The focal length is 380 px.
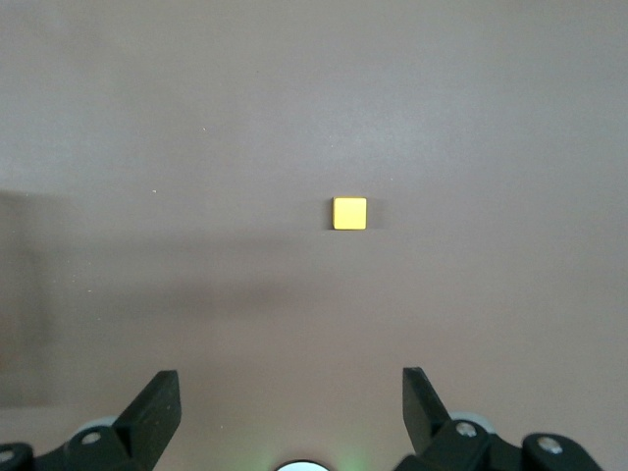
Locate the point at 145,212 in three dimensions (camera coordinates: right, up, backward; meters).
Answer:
(-0.299, 0.043, -0.662)

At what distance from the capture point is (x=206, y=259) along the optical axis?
675mm

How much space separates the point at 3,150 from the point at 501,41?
858 millimetres

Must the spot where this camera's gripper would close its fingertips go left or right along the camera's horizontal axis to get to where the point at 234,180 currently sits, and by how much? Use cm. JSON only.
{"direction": "left", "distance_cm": 13.1}

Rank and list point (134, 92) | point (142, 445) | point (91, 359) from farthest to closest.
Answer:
point (91, 359)
point (134, 92)
point (142, 445)

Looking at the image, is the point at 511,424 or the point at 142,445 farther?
the point at 511,424

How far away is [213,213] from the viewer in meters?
0.662

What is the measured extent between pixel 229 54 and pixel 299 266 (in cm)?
37.5

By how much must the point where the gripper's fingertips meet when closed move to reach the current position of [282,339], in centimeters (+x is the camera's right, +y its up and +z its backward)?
(-5.2, -12.8, -53.4)

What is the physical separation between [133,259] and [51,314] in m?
0.191

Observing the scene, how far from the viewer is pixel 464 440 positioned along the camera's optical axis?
0.334 ft

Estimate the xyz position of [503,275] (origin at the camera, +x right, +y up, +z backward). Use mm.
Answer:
(337, -69, -679)

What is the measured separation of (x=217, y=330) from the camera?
2.280 ft

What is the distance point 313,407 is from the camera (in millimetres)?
719

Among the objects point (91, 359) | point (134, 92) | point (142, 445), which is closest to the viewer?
point (142, 445)

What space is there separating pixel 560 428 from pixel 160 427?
2.784 feet

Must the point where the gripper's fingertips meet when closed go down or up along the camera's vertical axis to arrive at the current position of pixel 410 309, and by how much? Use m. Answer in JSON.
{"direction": "down", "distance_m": 0.072}

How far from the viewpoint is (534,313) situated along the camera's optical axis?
0.690m

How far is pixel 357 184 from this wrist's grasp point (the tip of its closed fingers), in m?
0.519

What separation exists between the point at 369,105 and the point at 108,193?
1.554ft

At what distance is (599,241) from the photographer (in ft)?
2.196

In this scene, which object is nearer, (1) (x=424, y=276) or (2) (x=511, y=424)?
(1) (x=424, y=276)

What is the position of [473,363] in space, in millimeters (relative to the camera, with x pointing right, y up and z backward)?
(293, -236, -705)

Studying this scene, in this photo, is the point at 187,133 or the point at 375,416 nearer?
the point at 187,133

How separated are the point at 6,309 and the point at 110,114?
1.340 feet

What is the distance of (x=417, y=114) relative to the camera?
636 mm

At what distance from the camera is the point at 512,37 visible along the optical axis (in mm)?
617
